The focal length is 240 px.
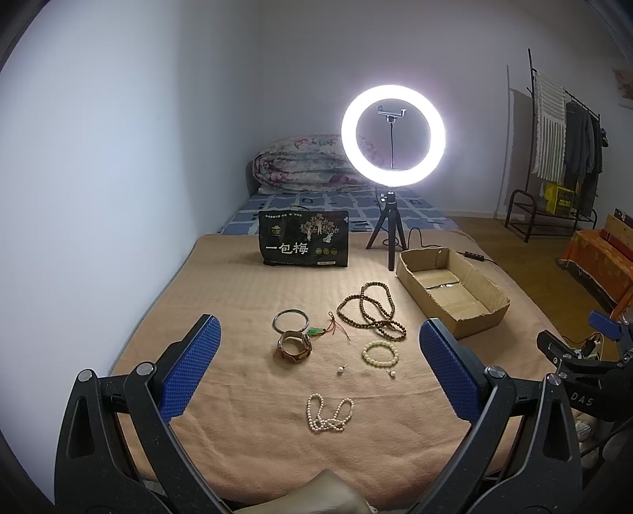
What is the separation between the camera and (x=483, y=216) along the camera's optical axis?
6.310 feet

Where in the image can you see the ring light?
[394, 137]

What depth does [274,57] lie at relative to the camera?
1337mm

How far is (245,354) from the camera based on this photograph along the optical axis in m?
0.39

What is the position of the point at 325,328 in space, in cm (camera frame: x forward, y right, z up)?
(44.7, 1.4, -15.0)

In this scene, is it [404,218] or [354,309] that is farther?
[404,218]

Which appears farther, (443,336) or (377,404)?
(377,404)

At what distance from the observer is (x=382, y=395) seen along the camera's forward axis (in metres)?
0.31

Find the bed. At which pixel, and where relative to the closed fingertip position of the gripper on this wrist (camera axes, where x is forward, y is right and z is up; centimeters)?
[245,301], offset (38.9, -15.9, -7.9)

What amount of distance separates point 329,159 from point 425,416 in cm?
126.6

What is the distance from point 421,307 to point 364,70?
1698mm

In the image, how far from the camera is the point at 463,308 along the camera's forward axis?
0.45 metres

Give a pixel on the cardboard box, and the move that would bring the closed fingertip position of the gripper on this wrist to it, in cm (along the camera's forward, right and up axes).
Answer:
(453, 291), offset (38.4, 32.6, -6.4)

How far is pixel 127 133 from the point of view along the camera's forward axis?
14.62 inches

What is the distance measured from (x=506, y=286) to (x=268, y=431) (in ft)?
2.14

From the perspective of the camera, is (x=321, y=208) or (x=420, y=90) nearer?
(x=321, y=208)

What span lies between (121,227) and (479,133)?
2.36 metres

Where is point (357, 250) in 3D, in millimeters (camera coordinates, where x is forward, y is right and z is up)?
(724, 121, -2)

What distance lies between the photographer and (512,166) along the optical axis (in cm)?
167.6

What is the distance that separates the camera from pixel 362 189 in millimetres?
1395
